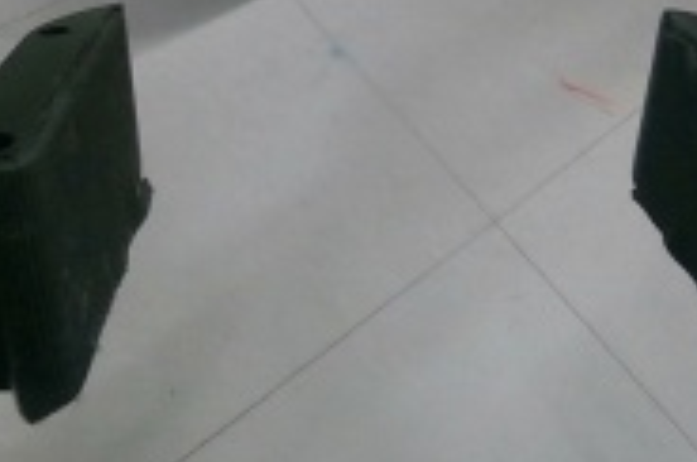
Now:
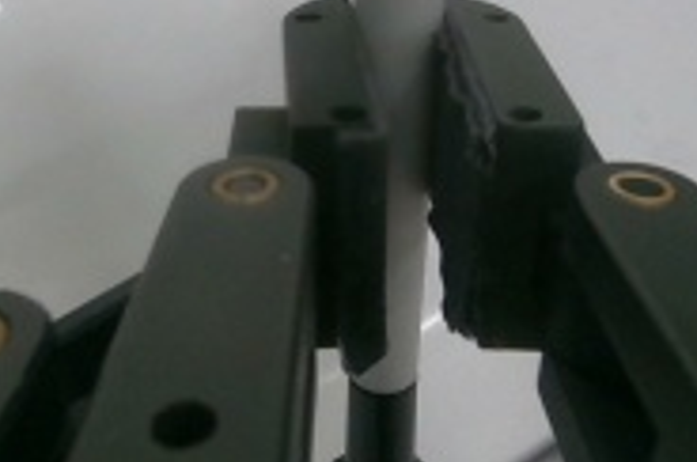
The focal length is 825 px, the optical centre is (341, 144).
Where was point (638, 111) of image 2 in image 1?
out of view
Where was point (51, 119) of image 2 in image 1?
out of view
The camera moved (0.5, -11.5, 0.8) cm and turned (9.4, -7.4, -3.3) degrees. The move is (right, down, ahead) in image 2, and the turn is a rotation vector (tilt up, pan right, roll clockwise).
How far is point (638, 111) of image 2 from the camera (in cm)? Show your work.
Match in image 1: out of view, so can't triangulate
Estimated depth ≈ 19.5 cm
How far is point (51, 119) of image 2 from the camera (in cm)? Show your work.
Match in image 1: out of view, so can't triangulate
Estimated depth ≈ 13.9 cm
